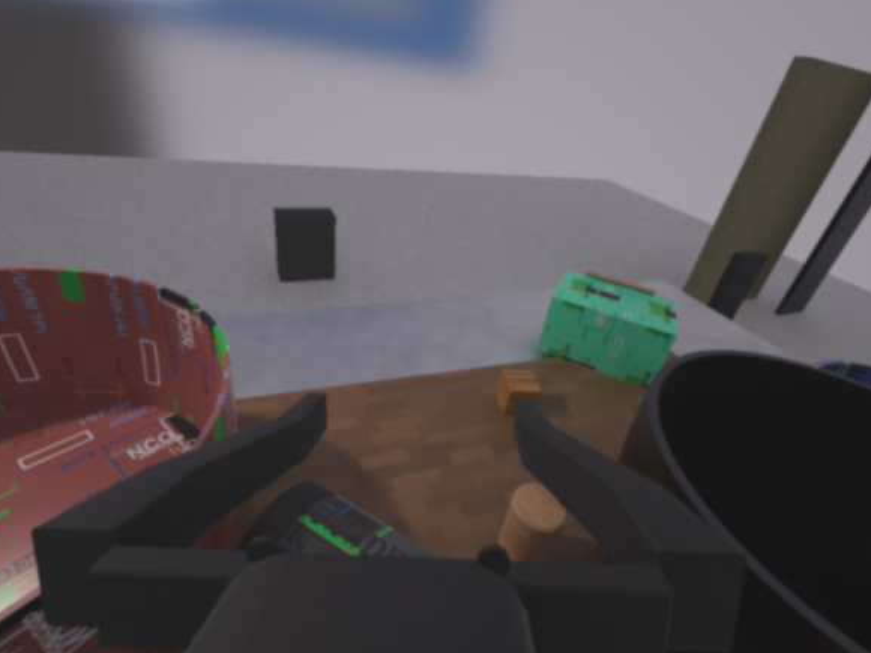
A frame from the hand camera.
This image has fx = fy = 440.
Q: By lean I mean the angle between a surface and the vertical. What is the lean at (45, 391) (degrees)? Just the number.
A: 8
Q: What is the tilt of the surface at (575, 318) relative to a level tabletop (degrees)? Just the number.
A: 90
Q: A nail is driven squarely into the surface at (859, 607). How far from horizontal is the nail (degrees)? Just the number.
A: 21
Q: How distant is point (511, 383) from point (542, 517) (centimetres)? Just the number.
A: 12.9
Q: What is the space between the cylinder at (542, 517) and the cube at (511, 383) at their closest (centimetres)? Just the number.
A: 9.6
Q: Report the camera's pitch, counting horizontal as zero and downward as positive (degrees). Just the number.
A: 32
